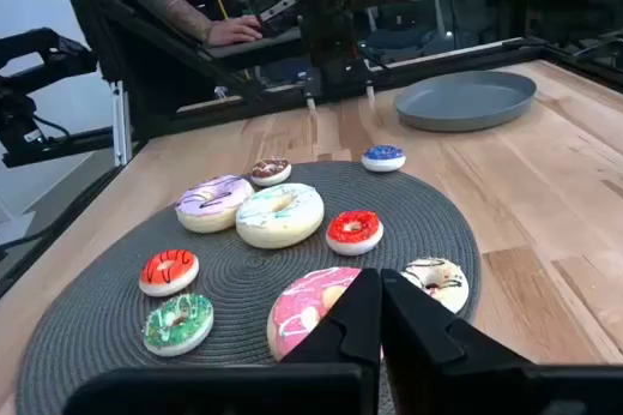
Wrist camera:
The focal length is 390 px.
With the camera's rightward direction counted as positive, is the sideways correction the gripper needs to line up with the white donut seen at column 279, row 217 positive or negative?

Negative.

If a portrait-mode effect kept the foreground crisp and blurred the background, which of the pink-frosted donut seen at column 303, row 305 or the lilac donut seen at column 210, row 203 would end up sharper?

The pink-frosted donut.

